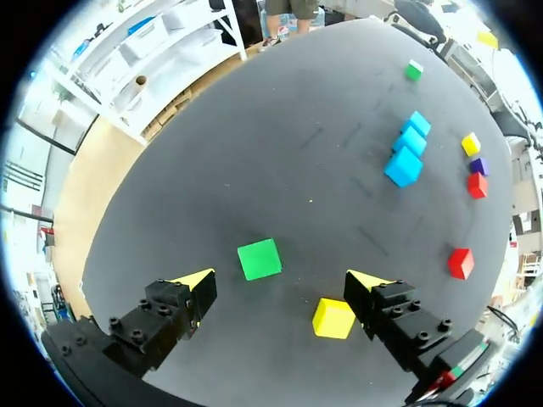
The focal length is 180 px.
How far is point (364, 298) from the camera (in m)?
0.07
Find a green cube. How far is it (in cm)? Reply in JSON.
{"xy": [259, 258], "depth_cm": 14.4}
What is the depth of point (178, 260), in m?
0.17
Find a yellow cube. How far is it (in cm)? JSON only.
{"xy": [334, 317], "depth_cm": 13.1}
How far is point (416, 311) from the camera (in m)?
0.05
